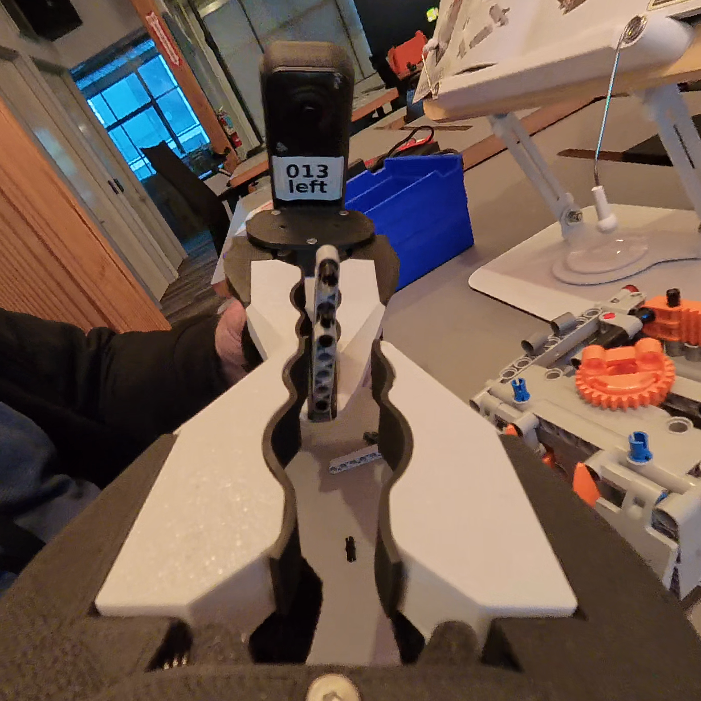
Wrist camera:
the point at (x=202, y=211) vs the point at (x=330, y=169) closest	The point at (x=330, y=169)
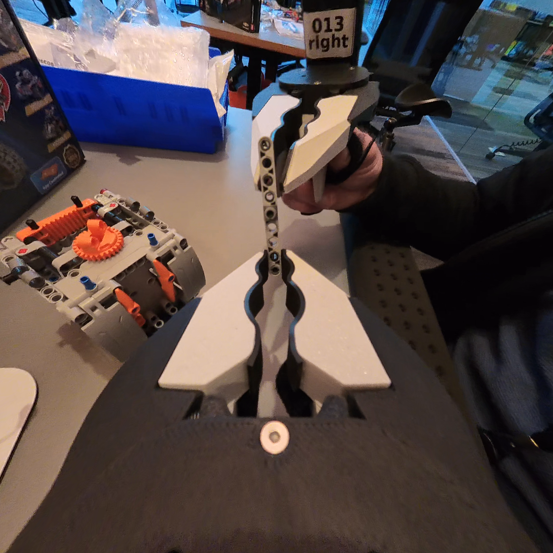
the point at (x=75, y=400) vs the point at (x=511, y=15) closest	The point at (x=75, y=400)
